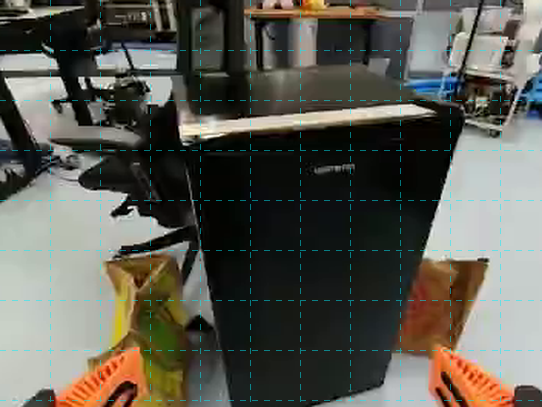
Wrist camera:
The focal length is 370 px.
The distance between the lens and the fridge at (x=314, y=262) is seventy-one centimetres.
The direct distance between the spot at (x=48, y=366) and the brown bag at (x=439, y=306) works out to one hundred twenty-seven centimetres.
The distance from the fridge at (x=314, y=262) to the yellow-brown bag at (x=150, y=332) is fifty-eight centimetres.
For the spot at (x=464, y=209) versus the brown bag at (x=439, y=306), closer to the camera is the brown bag at (x=439, y=306).
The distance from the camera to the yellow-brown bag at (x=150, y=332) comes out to one hundred one centimetres.
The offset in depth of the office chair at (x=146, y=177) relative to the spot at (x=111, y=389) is ninety-two centimetres.
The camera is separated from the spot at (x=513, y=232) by one hundred seventy-two centimetres.
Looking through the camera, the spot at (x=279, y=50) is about three hundred seventy centimetres away.
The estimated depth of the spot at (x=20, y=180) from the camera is two hundred twenty-two centimetres.
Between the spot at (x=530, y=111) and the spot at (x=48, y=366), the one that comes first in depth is the spot at (x=48, y=366).
